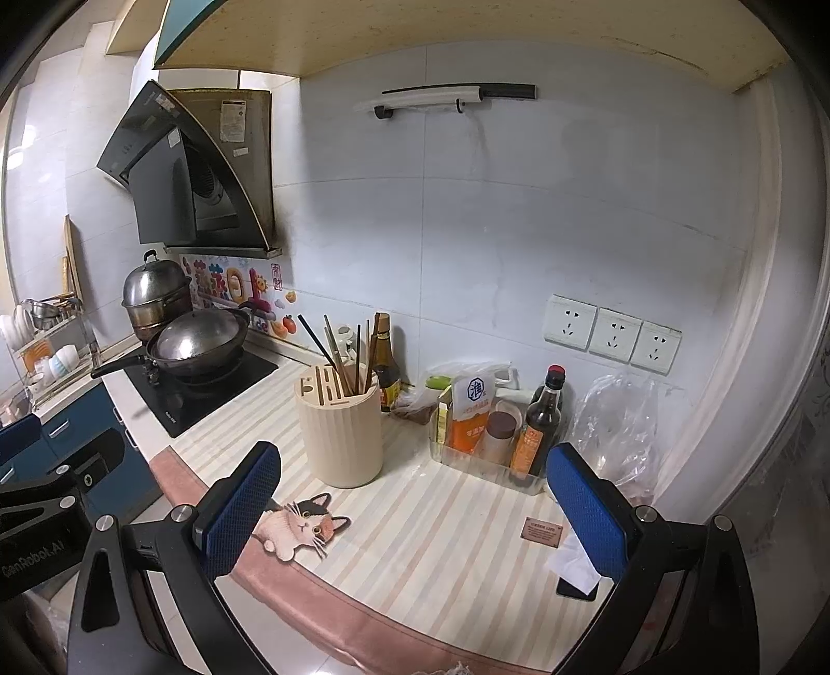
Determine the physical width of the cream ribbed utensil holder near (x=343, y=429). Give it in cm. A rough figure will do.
The cream ribbed utensil holder near (x=343, y=429) measures 14 cm across.

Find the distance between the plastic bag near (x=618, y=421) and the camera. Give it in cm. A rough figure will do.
The plastic bag near (x=618, y=421) lies at roughly 46 cm from the camera.

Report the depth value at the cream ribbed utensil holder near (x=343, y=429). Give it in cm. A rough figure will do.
The z-distance from the camera to the cream ribbed utensil holder near (x=343, y=429) is 49 cm.

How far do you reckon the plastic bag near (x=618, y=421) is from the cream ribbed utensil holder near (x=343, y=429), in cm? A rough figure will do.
A string stretched from the plastic bag near (x=618, y=421) to the cream ribbed utensil holder near (x=343, y=429) would measure 46 cm.

